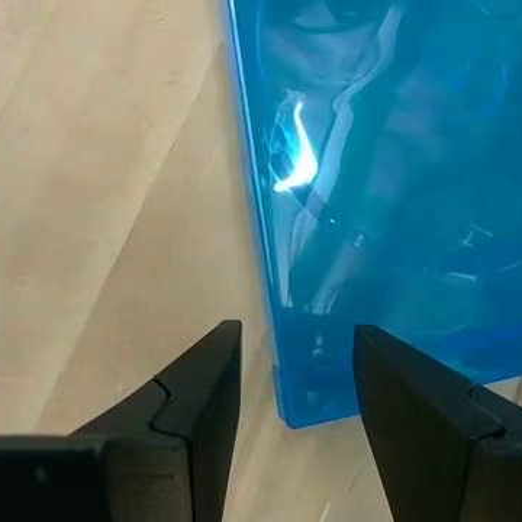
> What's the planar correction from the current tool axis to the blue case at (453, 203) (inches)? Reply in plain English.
Needs 1.9 in to the right and 0.9 in up to point at the blue case.
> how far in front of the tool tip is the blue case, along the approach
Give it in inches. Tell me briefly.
Estimated 1.9 in.
